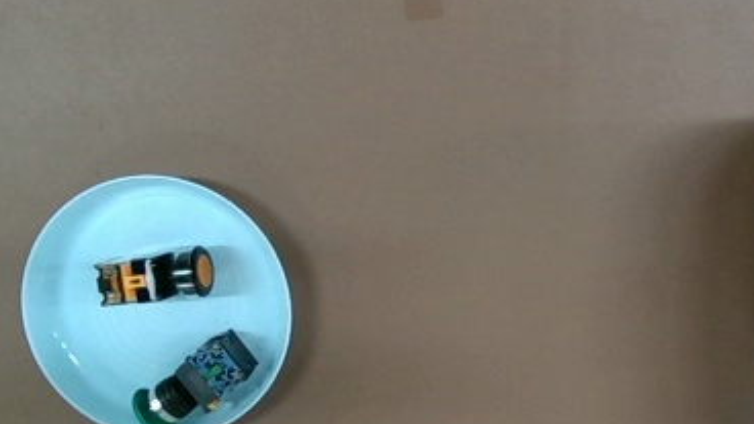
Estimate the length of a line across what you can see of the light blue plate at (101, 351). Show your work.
Physical size ≈ 18.2 cm
Edge pixels: (23, 308), (289, 308)
Size in pixels = 289 - 23 = 266 px
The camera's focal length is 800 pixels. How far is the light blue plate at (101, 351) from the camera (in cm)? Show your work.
Distance = focal length · physical size / size in pixels = 800 · 18.2 / 266 = 54.7 cm
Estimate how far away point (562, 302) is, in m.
0.553
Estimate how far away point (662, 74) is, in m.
0.530
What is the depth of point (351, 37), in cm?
53.0
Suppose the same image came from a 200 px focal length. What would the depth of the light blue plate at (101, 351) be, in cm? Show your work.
Distance = focal length · physical size / size in pixels = 200 · 18.2 / 266 = 13.7 cm
